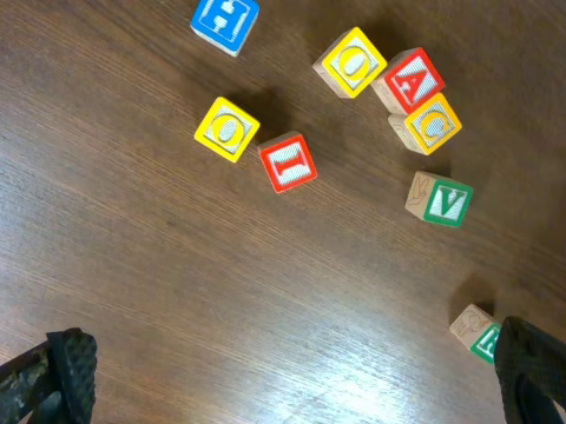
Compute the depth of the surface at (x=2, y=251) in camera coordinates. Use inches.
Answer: Around 10.8 in
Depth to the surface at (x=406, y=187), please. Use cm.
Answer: Around 29.0 cm
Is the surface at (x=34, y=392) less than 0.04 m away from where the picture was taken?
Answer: No
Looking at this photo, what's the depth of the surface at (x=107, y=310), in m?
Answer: Around 0.295 m
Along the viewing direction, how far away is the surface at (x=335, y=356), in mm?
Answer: Around 328 mm
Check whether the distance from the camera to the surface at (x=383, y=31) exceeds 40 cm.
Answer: No
